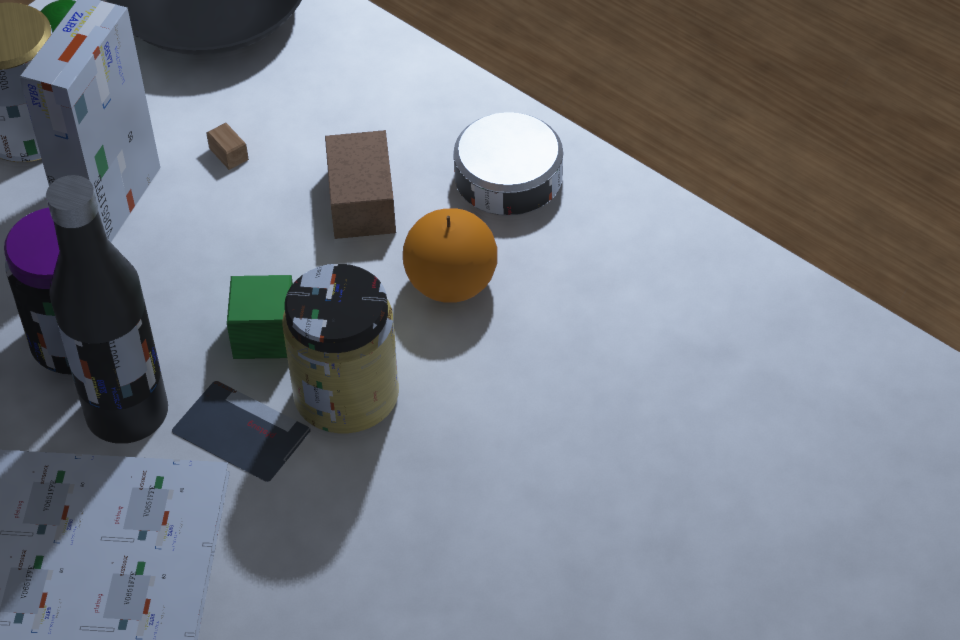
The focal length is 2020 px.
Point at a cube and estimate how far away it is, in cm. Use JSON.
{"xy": [257, 316], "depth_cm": 145.0}
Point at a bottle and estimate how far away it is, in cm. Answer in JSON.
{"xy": [103, 321], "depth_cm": 133.1}
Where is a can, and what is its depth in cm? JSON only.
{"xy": [508, 163], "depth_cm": 155.3}
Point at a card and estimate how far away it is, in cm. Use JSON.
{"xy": [241, 431], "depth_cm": 144.1}
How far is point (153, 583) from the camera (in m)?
1.350
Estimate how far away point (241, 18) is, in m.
1.707
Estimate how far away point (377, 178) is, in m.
1.539
